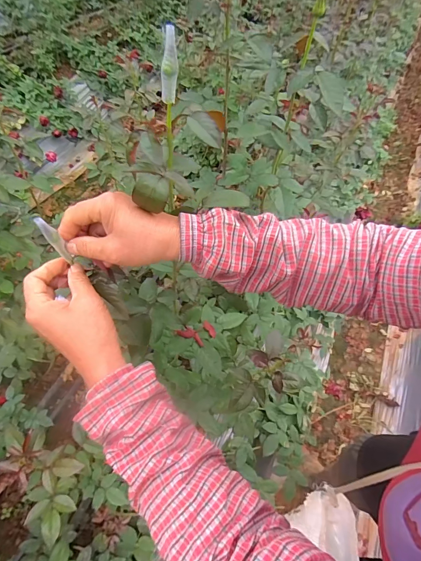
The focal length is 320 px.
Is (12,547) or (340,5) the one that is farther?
(340,5)

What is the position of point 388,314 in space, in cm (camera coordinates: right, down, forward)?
(19.4, 3.7, 35.6)

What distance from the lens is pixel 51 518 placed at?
49.2 centimetres

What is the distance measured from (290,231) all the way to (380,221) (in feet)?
6.44

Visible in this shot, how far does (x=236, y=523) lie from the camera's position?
0.28 metres

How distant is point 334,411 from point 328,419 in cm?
4.2

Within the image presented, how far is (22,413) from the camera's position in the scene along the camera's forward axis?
0.77 m

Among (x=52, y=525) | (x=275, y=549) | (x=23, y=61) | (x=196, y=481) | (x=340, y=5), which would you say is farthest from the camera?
(x=23, y=61)

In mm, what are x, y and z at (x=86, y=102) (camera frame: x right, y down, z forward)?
(-836, -1195, 2151)

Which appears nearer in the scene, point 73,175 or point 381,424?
point 381,424

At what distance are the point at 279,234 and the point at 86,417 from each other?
0.875ft

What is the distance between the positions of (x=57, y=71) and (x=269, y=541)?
259.2cm

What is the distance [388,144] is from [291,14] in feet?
4.12

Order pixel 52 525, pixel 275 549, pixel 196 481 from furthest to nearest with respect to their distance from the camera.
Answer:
1. pixel 52 525
2. pixel 196 481
3. pixel 275 549

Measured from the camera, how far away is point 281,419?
3.327ft

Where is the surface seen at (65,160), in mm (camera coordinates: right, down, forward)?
(-907, -748, 1995)

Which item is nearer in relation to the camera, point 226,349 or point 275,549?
point 275,549

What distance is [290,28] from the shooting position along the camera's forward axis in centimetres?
170.7

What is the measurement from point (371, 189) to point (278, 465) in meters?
1.89

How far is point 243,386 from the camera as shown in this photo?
525 millimetres

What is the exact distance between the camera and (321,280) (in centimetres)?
35.1

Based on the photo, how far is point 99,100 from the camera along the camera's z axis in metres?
2.23

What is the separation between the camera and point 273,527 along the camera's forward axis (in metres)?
0.28
